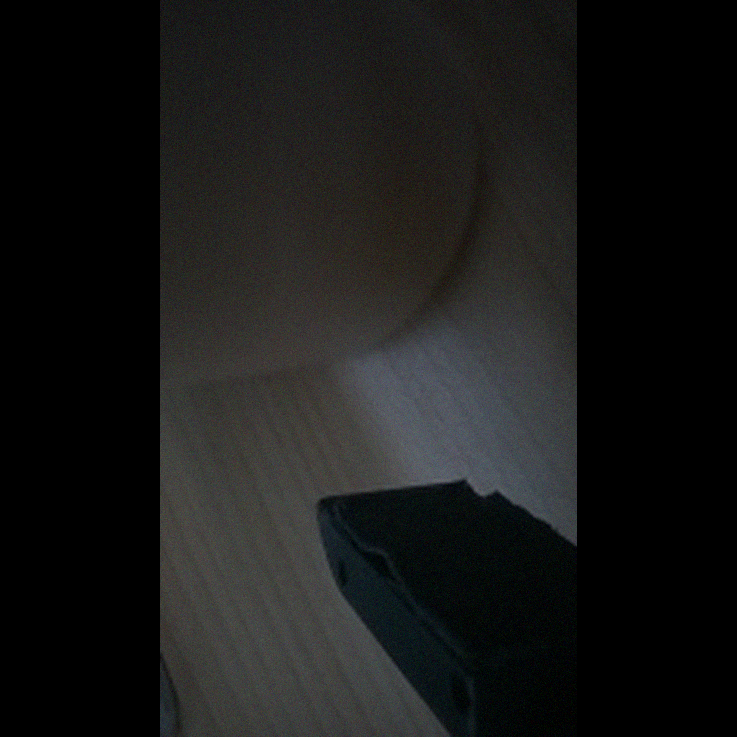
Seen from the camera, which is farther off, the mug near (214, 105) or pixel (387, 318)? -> Pixel (387, 318).
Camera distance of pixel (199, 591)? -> 0.182 m.
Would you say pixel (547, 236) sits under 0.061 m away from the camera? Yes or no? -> No.
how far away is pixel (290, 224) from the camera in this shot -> 0.089 m.
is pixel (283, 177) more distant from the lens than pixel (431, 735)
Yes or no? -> No.
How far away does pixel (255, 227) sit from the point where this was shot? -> 0.083 m.
